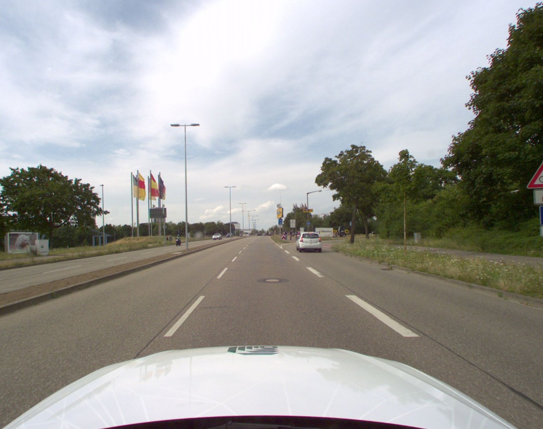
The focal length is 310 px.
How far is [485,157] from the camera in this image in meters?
16.6

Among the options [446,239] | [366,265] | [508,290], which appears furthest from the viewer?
[446,239]

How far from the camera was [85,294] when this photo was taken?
7.49m

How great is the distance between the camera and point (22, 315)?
5367mm

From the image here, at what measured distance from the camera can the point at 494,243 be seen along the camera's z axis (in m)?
17.8

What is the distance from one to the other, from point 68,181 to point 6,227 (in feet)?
36.6

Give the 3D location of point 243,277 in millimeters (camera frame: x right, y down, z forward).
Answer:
(-1002, 2147, 10348)

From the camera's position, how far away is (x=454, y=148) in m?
16.9

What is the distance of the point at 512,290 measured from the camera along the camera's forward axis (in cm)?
715

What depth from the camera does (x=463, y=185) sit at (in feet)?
56.8

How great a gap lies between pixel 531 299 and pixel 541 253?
9794 mm

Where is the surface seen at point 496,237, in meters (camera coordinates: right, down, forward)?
(12.52, 1.30, 18.15)

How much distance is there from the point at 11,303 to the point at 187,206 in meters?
19.1

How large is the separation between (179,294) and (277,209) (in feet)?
128

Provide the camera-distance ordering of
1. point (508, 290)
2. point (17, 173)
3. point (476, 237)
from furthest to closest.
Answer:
1. point (17, 173)
2. point (476, 237)
3. point (508, 290)

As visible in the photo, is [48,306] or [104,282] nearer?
[48,306]

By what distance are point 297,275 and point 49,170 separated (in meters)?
47.6

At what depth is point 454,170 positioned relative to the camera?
17488mm

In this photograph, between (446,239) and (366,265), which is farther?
(446,239)

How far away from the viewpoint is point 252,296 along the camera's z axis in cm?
706

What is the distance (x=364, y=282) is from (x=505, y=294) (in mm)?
3222

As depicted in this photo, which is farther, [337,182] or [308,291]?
[337,182]

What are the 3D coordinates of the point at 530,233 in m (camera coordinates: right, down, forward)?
(12.27, 0.95, 15.58)
